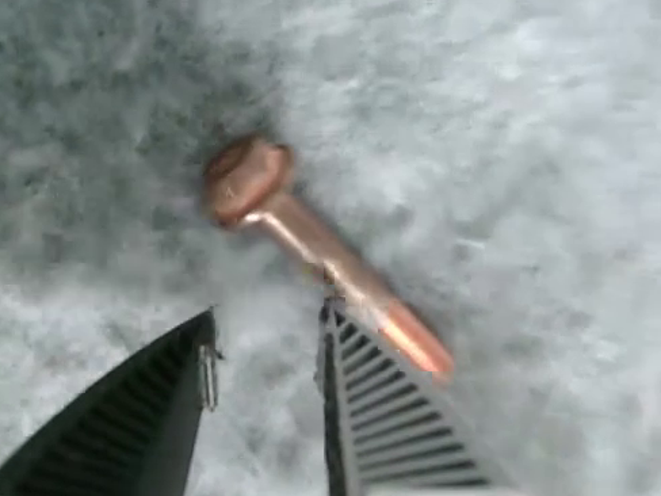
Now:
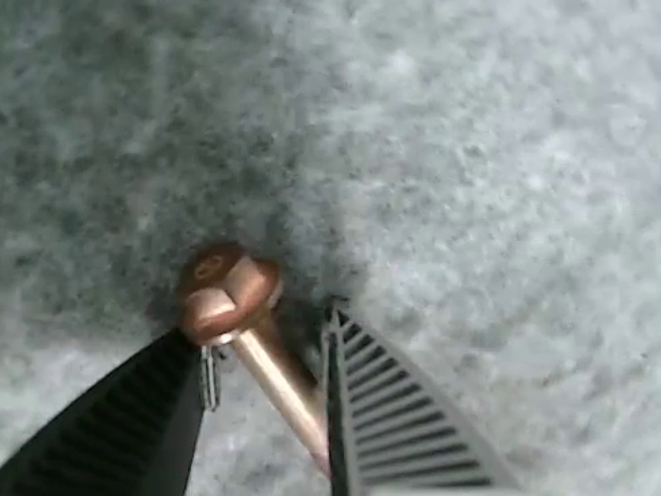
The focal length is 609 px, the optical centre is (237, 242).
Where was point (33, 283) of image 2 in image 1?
[42, 200]
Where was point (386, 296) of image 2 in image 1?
[374, 193]
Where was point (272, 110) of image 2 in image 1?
[248, 20]
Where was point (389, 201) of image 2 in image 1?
[367, 100]
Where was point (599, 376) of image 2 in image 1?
[591, 259]
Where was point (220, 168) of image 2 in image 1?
[204, 80]
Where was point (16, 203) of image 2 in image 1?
[20, 127]
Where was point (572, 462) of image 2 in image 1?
[573, 347]
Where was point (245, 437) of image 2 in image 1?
[254, 337]
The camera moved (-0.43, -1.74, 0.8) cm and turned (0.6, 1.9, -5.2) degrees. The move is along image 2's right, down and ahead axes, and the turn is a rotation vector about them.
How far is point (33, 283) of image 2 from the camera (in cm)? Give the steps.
Same point in image 1: (42, 200)
Lens distortion: small
Without the rotation = (42, 200) rotated by (-0.6, -1.9, 5.2) degrees = (24, 187)
Shift in y = 187 − 283 = -96 px
Pixels from centre = 187 − 242 = -55 px
Depth = (focal length × move down − pixels from centre × move ahead) ÷ shift = (609 × (-1.74) − (-55) × 0.8) ÷ (-96) = (-1059.66 − (-44)) ÷ (-96) = -1015.66 ÷ (-96) = 10.6 cm
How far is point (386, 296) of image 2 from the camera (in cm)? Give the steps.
Same point in image 1: (374, 193)
Lens distortion: small
Without the rotation = (374, 193) rotated by (-0.6, -1.9, 5.2) degrees = (356, 211)
Shift in y = 211 − 296 = -85 px
Pixels from centre = 211 − 242 = -31 px
Depth = (focal length × move down − pixels from centre × move ahead) ÷ shift = (609 × (-1.74) − (-31) × 0.8) ÷ (-85) = (-1059.66 − (-24.8)) ÷ (-85) = -1034.86 ÷ (-85) = 12.2 cm
